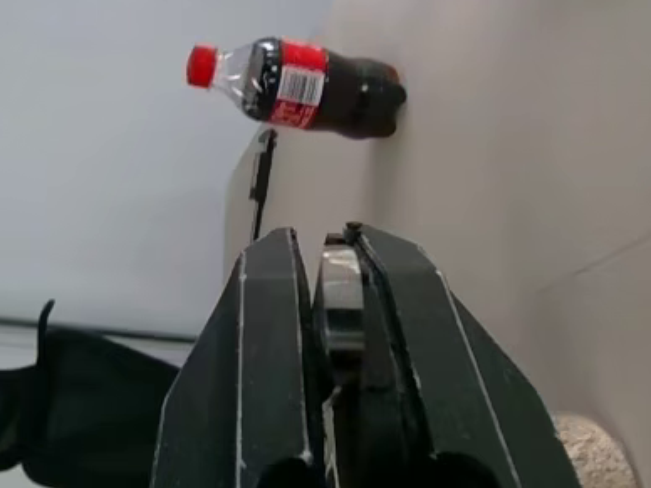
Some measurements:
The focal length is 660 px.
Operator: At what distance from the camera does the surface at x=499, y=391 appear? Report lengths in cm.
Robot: 6.6 centimeters
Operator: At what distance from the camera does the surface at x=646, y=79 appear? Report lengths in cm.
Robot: 27.9 centimeters
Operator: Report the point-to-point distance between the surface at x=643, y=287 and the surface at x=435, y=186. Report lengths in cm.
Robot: 17.5 centimeters
